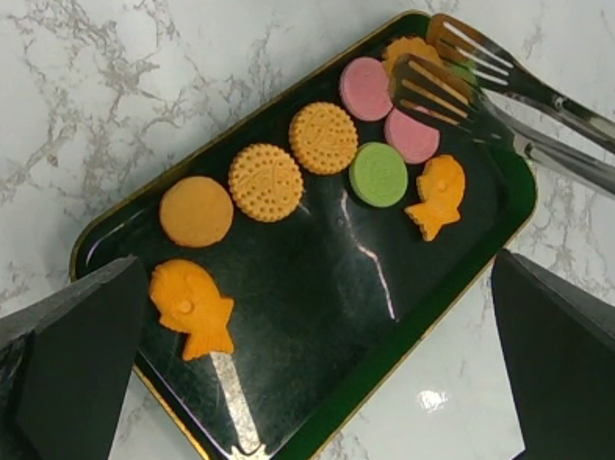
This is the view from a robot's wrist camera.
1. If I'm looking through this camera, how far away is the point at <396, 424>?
around 0.41 m
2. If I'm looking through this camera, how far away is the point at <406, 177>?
around 0.43 m
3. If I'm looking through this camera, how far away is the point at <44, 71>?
around 0.34 m
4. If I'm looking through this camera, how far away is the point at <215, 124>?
around 0.38 m
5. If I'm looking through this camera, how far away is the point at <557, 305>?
around 0.11 m
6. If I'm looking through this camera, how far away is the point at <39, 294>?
around 0.32 m
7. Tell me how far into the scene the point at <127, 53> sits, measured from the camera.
around 0.36 m
